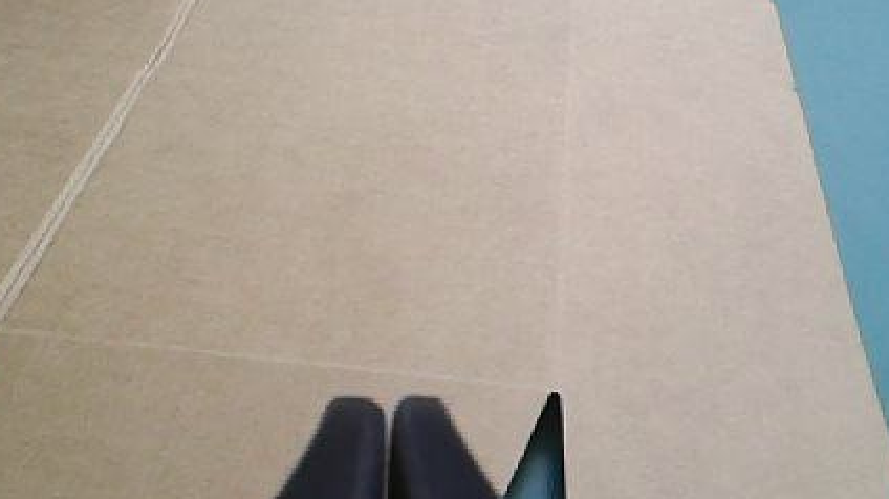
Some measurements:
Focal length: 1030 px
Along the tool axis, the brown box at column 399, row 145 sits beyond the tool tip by 0.296 m.
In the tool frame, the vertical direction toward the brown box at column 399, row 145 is down.
